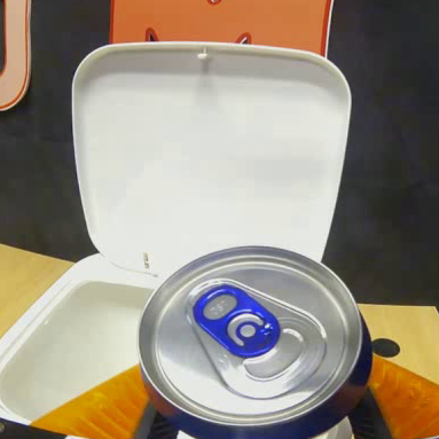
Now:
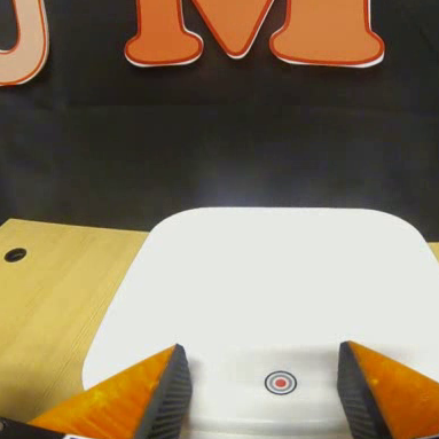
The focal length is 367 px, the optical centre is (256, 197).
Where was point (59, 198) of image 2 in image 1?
[25, 225]
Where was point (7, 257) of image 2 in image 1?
out of view
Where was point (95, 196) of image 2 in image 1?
[58, 228]
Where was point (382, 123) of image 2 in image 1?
hidden
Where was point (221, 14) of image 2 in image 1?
hidden
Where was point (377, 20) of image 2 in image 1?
hidden
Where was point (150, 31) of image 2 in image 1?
hidden
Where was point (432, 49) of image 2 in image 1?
[388, 110]
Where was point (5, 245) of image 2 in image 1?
out of view
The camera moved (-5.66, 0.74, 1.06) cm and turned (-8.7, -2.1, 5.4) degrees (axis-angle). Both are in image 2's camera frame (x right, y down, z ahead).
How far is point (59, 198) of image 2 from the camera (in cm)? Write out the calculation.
Same point in image 1: (25, 225)
Lens distortion: too large to triangulate
Depth ≈ 69.8 cm
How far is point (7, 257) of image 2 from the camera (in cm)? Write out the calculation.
Same point in image 1: out of view, so can't triangulate
Depth ≈ 65.2 cm
